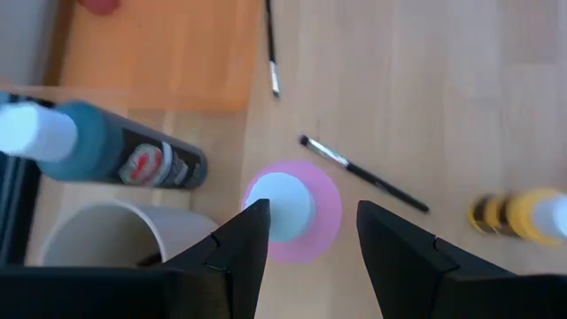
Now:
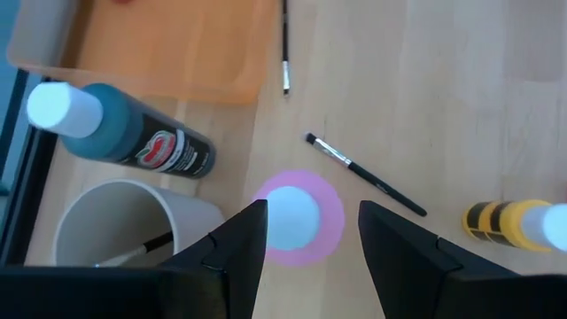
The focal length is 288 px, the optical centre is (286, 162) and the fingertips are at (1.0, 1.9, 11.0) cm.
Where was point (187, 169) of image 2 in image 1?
[178, 182]
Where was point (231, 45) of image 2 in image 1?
[216, 50]
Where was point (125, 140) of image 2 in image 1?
[105, 158]
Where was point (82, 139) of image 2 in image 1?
[58, 162]
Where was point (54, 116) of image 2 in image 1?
[22, 141]
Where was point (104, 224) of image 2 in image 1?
[91, 249]
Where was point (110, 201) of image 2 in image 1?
[95, 224]
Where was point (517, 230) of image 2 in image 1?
[526, 223]
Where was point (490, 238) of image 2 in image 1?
[497, 232]
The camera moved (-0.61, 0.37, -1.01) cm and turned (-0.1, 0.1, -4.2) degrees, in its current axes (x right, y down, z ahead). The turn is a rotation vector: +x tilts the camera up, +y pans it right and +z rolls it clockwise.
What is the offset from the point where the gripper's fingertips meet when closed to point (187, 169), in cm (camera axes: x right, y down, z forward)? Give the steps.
In image 1: (178, 182)
Lens distortion: small
Corrected for the turn = (178, 182) rotated by (0.1, -0.1, 4.2) degrees = (176, 174)
Shift in x = 176 - 187 = -11 px
Pixels from centre = 176 - 286 = -110 px
Depth = (focal length * move right - pixels from centre * move ahead) / shift = (288 * (-0.61) - (-110) * (-1.01)) / (-11) = (-175.68 - 111.1) / (-11) = -286.78 / (-11) = 26.1 cm
Right of the camera = (x - centre x) * depth / focal length = (187 - 286) * 26.1 / 288 = -9.0 cm
Down from the camera = (y - centre y) * depth / focal length = (169 - 162) * 26.1 / 288 = 0.6 cm
From the fingertips = (right, down, depth) - fingertips = (-9.0, 0.6, 26.1) - (1.0, 1.9, 11.0) = (-10.0, -1.3, 15.1) cm
Is that point where the fingertips would close? no
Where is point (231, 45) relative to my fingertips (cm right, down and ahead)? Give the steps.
In image 1: (216, 50)
Lens distortion: small
Corrected for the turn = (216, 50) rotated by (0.1, -0.1, 4.2) degrees = (224, 45)
Shift in x = 224 - 231 = -7 px, too small to triangulate
Estimated depth: about 32.2 cm
Right of the camera = (x - centre x) * depth / focal length = (231 - 286) * 32.2 / 288 = -6.1 cm
Down from the camera = (y - centre y) * depth / focal length = (45 - 162) * 32.2 / 288 = -13.1 cm
From the fingertips = (right, down, depth) - fingertips = (-6.1, -13.1, 32.2) - (1.0, 1.9, 11.0) = (-7.1, -15.0, 21.2) cm
Is that point where the fingertips would close? no
